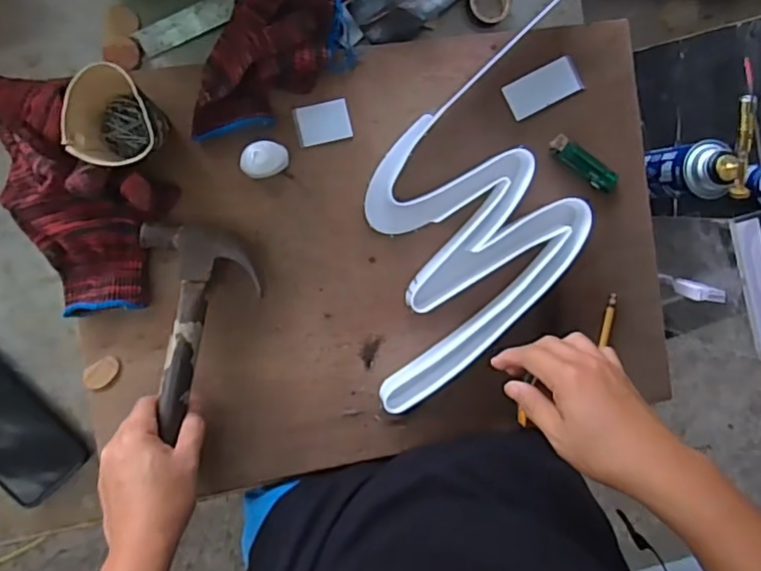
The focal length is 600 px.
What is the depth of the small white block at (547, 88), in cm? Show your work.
Edge pixels: (507, 105), (576, 71)
Actual size ~ 8.1 cm
Size in the image = sqrt((576 - 507)**2 + (105 - 71)**2) = 77 px
Distance = focal length * actual size / size in the image = 600 * 8.1 / 77 = 63.1 cm
